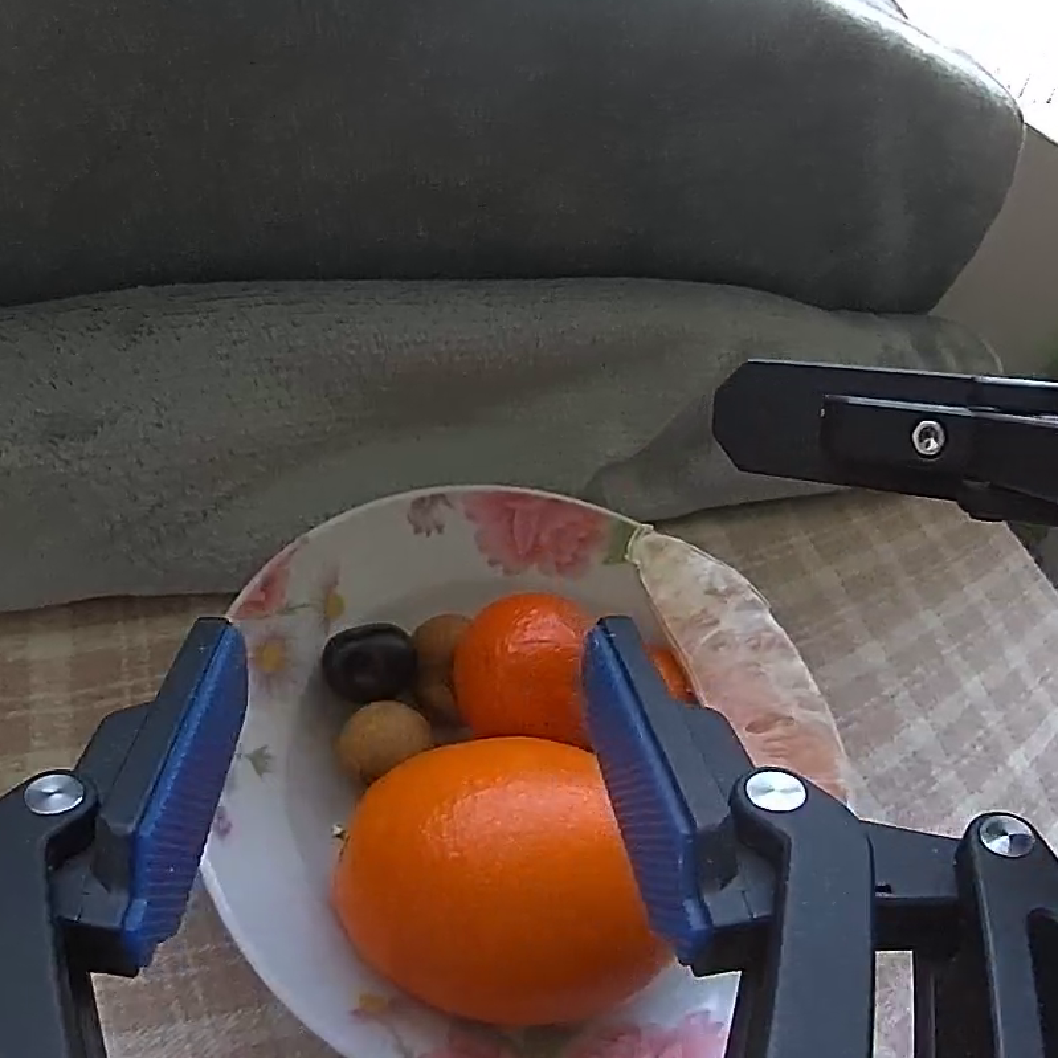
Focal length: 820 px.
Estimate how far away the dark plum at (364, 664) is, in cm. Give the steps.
Physical size ≈ 2.4 cm
Edges: (321, 672), (418, 656)
Size in the image = √((418 - 321)² + (672 - 656)²) = 98 px
Depth = focal length × physical size / size in the image = 820 × 2.4 / 98 = 20.1 cm
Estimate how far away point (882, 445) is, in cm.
10.9
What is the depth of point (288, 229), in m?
0.225
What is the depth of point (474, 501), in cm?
24.3
